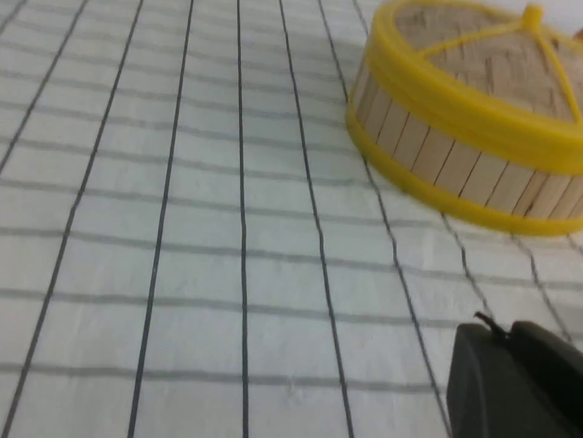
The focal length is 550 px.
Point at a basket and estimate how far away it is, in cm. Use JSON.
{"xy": [458, 163], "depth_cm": 37.1}
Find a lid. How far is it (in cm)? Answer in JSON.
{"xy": [506, 71], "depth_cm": 37.1}
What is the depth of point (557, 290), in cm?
35.3
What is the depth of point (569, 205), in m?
0.384
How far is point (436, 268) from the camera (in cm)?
34.4
